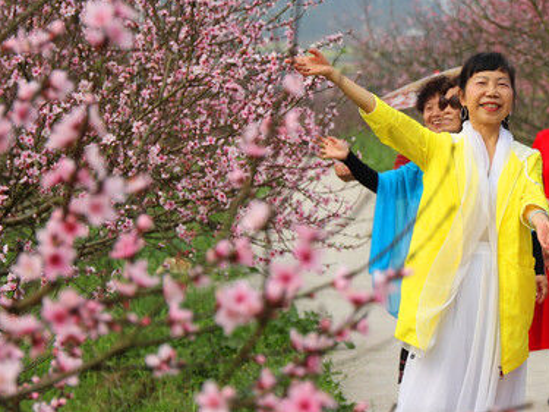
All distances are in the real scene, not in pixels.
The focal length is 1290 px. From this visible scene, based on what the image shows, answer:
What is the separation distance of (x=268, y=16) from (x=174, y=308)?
6.66m

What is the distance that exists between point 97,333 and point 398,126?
3.24m

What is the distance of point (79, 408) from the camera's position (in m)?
7.29

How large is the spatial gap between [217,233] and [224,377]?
5095 mm

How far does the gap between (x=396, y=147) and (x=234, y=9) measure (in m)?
3.48

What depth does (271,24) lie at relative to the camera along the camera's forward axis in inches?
303

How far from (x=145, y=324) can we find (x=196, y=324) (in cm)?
8

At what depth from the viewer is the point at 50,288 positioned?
196 centimetres

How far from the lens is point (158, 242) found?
886cm

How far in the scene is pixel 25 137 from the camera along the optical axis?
17.2 ft

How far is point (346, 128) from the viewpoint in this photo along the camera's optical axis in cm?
2534

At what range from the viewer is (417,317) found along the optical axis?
16.9ft

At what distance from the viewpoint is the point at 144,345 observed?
1.85 metres

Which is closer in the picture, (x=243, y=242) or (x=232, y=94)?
(x=243, y=242)

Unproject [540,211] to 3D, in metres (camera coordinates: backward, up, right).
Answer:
(-5.02, -0.02, 1.05)

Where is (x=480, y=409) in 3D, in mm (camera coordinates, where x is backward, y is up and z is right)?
(-5106, -816, 822)

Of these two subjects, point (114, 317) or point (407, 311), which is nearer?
point (114, 317)

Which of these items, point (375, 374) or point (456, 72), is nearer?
point (456, 72)

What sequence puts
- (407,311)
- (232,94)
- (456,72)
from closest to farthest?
(407,311), (456,72), (232,94)

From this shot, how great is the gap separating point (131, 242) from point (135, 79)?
12.4 ft

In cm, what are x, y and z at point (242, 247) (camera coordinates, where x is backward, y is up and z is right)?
(-185, -6, -4)

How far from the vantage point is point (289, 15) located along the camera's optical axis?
8.22 meters

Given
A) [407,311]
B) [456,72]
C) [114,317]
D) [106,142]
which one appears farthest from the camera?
[456,72]
